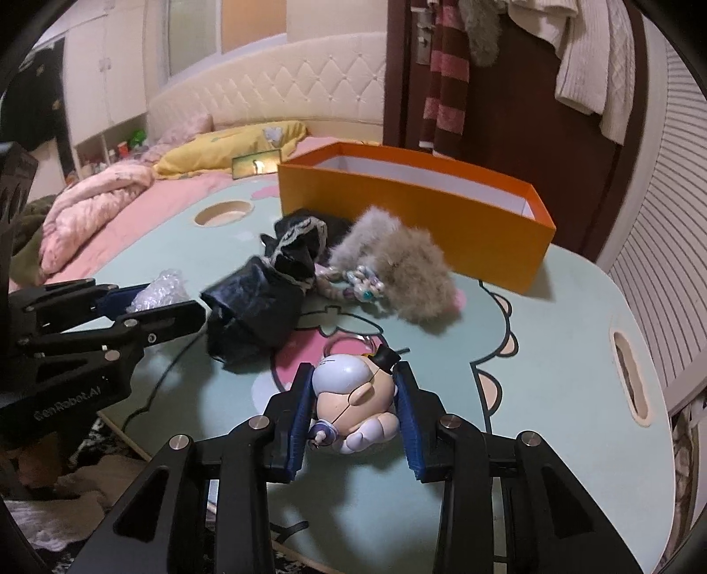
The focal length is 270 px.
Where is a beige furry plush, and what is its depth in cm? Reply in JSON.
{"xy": [411, 266], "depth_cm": 15.5}
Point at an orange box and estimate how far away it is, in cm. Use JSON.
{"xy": [489, 222], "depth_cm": 17.4}
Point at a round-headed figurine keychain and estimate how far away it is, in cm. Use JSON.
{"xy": [354, 387], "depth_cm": 9.2}
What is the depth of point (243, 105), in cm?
93.0
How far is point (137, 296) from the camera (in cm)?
12.6
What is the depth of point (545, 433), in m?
0.110
